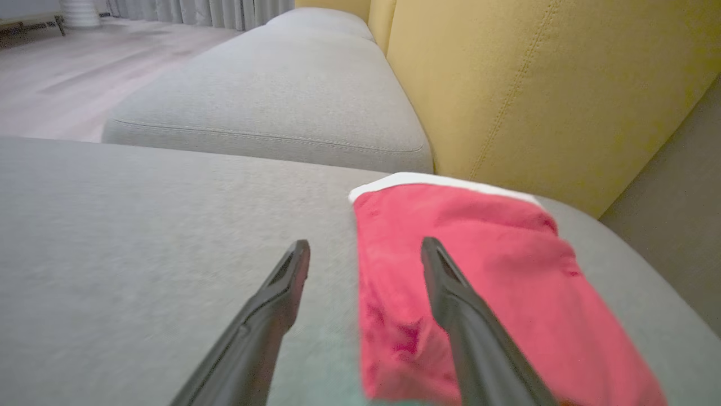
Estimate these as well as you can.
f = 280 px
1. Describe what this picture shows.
A gripper's two dark fingers reach toward a folded red cloth with a white edge on a grey sofa with yellow back cushions, with a pale floor and grey curtains behind.
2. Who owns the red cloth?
The photo can't tell us who owns it.
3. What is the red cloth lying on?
The grey sofa seat.
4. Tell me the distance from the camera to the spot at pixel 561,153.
Approximately 15.7 inches
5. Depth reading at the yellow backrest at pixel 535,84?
Approximately 13.8 inches
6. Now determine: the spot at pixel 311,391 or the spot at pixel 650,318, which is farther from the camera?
The spot at pixel 650,318
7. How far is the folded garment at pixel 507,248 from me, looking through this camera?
Approximately 6.7 inches
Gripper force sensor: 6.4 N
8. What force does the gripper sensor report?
The gripper force sensor reports 6.4 N.
